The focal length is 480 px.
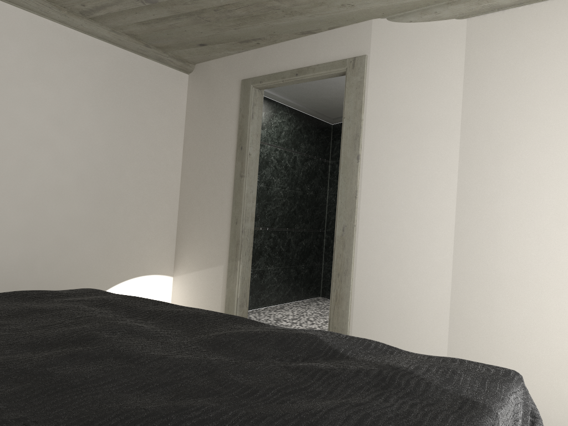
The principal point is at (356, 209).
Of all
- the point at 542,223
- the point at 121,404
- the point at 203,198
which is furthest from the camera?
the point at 203,198

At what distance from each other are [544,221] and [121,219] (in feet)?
12.3

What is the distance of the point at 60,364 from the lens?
1.26 meters

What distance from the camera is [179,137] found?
202 inches

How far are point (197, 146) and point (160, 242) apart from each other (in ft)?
3.48

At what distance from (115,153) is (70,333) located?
335 centimetres

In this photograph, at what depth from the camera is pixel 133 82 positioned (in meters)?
4.63

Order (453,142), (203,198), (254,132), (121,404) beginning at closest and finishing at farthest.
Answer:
(121,404) → (453,142) → (254,132) → (203,198)

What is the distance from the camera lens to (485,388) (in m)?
1.34

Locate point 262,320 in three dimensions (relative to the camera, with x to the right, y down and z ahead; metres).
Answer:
(-1.11, 1.31, 5.73)

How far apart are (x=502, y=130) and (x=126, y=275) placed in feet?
12.1

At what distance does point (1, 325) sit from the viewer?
5.39 ft

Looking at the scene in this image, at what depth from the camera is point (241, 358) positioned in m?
1.49

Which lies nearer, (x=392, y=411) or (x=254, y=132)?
(x=392, y=411)

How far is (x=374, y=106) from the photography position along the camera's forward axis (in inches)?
145

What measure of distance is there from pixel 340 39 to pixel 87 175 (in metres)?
2.50

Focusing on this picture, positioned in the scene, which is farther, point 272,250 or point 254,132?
point 272,250

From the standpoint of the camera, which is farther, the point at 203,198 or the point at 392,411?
the point at 203,198

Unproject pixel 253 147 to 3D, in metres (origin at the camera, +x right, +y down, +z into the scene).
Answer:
(-0.97, -0.58, 4.56)

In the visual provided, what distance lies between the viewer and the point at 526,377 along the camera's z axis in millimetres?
2979

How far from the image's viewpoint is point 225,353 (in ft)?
4.96

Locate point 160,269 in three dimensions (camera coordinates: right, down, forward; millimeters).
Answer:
(-2028, 618, 4995)

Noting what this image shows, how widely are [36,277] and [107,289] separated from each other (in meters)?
0.65
